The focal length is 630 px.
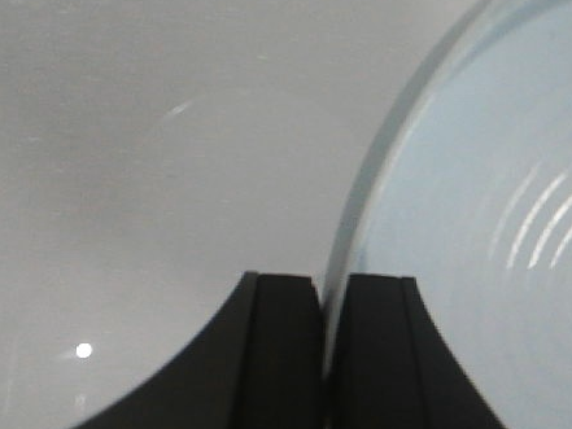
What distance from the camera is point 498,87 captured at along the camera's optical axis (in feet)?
0.435

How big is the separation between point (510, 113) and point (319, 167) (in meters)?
0.145

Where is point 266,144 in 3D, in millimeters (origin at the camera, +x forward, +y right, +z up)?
(267, -8, 29)

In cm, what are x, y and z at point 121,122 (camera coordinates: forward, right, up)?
(24.6, -6.2, 3.5)

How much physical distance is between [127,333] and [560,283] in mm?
165

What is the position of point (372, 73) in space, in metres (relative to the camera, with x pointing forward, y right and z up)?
(0.282, 0.039, 0.064)

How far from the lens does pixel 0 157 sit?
0.765ft

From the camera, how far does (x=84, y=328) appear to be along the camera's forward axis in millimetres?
246

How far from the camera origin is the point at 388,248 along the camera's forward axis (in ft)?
0.436

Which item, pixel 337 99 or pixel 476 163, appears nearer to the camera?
pixel 476 163

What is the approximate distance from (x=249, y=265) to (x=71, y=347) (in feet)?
0.239

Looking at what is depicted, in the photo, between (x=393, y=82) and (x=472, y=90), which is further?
(x=393, y=82)

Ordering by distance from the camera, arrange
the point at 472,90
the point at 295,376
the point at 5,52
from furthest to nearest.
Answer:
the point at 5,52 → the point at 472,90 → the point at 295,376

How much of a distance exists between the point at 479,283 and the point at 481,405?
2.55 inches

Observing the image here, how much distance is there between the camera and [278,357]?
91 millimetres

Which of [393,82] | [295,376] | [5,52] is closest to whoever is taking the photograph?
[295,376]

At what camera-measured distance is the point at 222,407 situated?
0.253 feet

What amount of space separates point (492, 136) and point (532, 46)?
0.069ft

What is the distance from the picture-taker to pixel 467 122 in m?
0.132

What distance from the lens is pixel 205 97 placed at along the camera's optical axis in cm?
25.7

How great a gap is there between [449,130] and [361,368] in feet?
0.208

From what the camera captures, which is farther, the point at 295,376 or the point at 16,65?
the point at 16,65

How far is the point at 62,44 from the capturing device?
238 millimetres
